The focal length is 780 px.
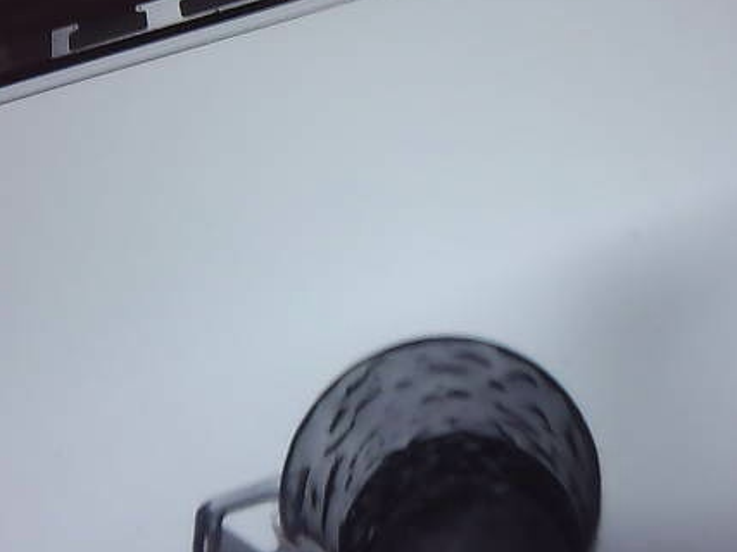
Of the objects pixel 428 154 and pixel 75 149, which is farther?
pixel 75 149

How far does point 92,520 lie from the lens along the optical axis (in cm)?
30.3

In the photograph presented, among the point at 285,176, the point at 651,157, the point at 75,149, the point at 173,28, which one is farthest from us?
the point at 173,28

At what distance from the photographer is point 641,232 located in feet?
1.092

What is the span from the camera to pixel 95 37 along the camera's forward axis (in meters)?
0.495

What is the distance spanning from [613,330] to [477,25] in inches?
8.36

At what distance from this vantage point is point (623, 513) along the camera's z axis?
26.4 centimetres

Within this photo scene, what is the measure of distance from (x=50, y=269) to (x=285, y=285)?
4.69 inches

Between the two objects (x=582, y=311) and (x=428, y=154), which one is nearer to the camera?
(x=582, y=311)

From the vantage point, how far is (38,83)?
47.8cm

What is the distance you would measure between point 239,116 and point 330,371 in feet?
0.571

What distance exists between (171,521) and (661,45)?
32.5 cm

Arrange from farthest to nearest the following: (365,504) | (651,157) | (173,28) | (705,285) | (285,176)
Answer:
(173,28)
(285,176)
(651,157)
(705,285)
(365,504)

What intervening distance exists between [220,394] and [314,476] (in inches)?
4.89

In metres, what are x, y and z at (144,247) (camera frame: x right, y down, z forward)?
(-0.107, -0.014, 0.383)

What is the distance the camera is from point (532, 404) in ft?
0.678

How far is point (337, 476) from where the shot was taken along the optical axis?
0.222m

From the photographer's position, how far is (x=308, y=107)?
423mm

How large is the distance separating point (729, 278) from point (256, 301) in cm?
20.0

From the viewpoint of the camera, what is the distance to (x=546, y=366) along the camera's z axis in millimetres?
303

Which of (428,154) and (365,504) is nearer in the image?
(365,504)

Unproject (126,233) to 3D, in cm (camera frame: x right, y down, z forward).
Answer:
(-11.8, -2.1, 39.1)

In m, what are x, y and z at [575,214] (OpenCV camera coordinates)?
(0.093, -0.027, 0.345)
